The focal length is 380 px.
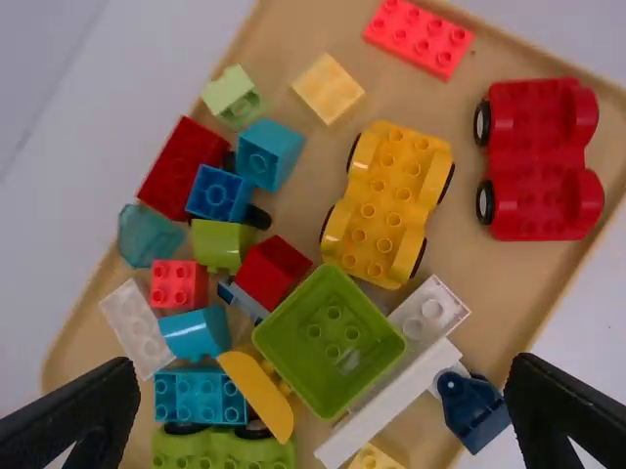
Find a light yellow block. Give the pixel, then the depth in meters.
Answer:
[328,88], 0.241 meters

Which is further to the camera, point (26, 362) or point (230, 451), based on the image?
point (26, 362)

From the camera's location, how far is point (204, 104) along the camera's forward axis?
27.2 centimetres

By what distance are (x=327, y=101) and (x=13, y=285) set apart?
0.931ft

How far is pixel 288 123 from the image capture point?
0.874ft

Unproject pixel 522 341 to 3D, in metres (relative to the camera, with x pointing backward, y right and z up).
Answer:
(-0.235, 0.125, -0.064)

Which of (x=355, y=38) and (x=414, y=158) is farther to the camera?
(x=355, y=38)

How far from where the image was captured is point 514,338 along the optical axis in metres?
0.236

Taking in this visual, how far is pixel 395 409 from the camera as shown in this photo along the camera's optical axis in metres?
0.202

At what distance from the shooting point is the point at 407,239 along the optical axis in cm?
21.9

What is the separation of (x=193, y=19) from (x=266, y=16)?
5.8 cm

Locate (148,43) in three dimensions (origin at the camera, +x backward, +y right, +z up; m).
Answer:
(-0.290, -0.133, 0.150)

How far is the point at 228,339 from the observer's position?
0.258m

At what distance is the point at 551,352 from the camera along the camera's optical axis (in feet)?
0.767

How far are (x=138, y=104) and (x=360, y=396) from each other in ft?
0.856

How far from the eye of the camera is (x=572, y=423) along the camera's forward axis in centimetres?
7.1

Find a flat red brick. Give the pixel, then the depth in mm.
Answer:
(419, 38), 244 mm

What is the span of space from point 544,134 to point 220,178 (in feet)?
0.643
